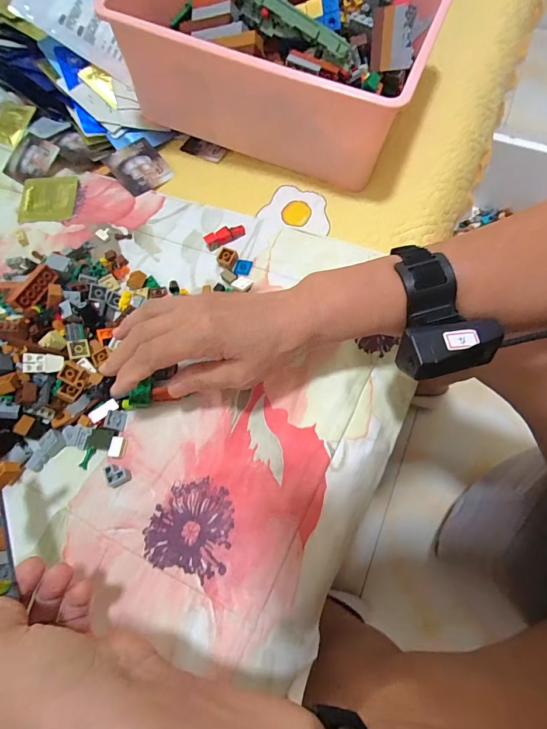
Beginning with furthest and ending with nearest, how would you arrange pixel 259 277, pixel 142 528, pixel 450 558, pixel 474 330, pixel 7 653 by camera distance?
1. pixel 450 558
2. pixel 259 277
3. pixel 142 528
4. pixel 474 330
5. pixel 7 653

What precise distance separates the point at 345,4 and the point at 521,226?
31.2cm

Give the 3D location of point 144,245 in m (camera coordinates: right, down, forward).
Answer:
(-0.139, -0.128, 0.391)

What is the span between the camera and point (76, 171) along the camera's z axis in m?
0.44

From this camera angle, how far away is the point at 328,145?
372 millimetres

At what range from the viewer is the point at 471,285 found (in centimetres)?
26.2

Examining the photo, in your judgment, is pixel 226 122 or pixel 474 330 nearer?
pixel 474 330

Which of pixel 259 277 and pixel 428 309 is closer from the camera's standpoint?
pixel 428 309

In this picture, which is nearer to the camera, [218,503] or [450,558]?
[218,503]

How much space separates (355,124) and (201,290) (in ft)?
0.69

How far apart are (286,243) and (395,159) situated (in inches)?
7.25

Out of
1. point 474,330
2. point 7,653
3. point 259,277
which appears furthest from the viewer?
point 259,277

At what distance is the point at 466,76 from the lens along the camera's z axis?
0.47 metres

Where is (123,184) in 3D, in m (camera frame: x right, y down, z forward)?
(-0.175, -0.209, 0.423)

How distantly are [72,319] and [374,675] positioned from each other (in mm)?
382

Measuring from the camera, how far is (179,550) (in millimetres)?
272

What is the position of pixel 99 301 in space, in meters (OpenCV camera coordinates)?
(-0.170, -0.061, 0.356)

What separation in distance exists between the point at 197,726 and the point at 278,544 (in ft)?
0.40

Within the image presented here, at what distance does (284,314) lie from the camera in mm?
258

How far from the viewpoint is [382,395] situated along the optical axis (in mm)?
322

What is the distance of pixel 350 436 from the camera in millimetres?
301

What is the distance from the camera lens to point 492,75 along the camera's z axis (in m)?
0.49

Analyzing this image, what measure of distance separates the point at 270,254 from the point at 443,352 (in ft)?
0.65
